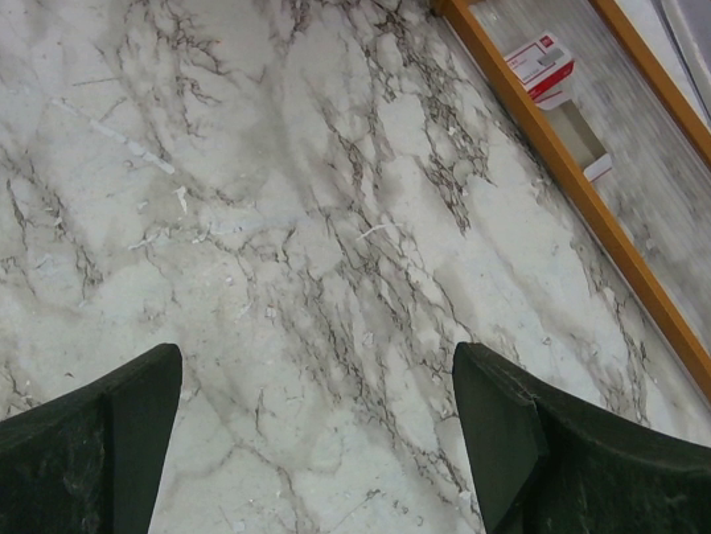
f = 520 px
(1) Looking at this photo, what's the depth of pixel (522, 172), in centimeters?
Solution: About 44.4 cm.
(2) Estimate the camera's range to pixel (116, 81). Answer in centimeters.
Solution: 35.6 cm.
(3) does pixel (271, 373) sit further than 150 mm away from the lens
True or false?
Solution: true
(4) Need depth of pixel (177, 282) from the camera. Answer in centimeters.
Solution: Approximately 32.7 cm.
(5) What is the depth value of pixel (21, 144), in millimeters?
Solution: 324 mm from the camera.
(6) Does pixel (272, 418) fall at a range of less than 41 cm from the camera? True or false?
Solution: true
